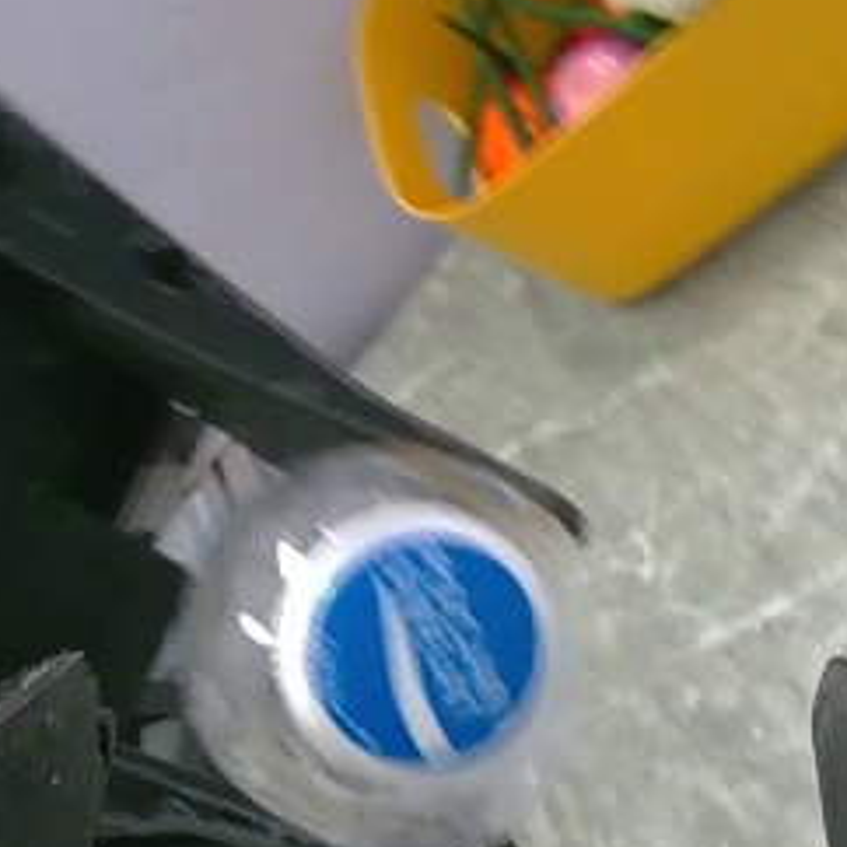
Input: Measured from the camera's view, what's the offset of the bottle at pixel 372,673 from the blue label at pixel 425,628 in left/right, up/down and forward/back?
Output: Left: 0.6 centimetres, down: 0.5 centimetres, forward: 0.0 centimetres.
Input: Is the blue label under 4.4 centimetres across?
A) No
B) Yes
Output: B
